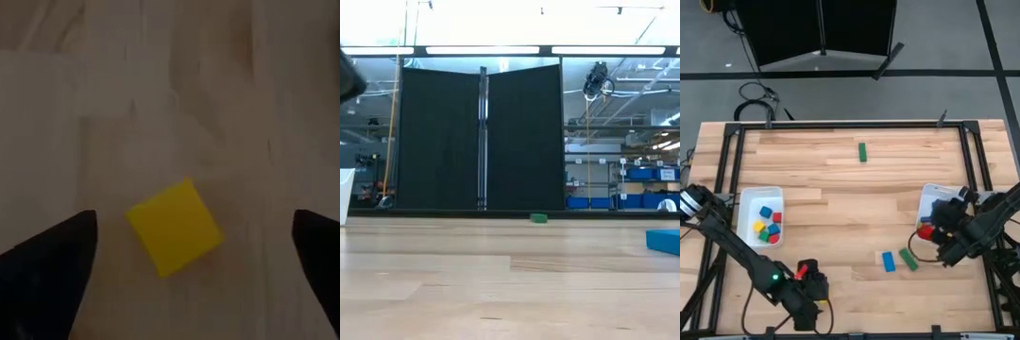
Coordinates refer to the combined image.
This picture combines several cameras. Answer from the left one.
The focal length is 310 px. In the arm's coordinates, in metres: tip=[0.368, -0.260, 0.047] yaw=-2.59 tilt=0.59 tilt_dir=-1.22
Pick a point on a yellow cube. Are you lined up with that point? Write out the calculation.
Yellow cube: at (175, 227)
Going straight down, the gripper lands at: (188, 229)
Error right in the image ≈ -0.007 m
Error up in the image ≈ 0.001 m
Image right, in the arm's axes = (cos(yaw), sin(yaw)) = (cos(-2.59), sin(-2.59)) = (-0.852, -0.524)
Image up, in the arm's axes = (-sin(yaw), cos(yaw)) = (0.524, -0.852)
Move = error right × image right + error up × image up = -0.007 × (-0.852, -0.524) + 0.001 × (0.524, -0.852) = (0.006, 0.003) m
Target = tip + move = (0.368, -0.260) + (0.006, 0.003) = (0.374, -0.257) m
Distance to move = √(0.006² + 0.003²) = 0.007 m
Lined up (within 0.02 m)? 0.007 < 0.02, so yes
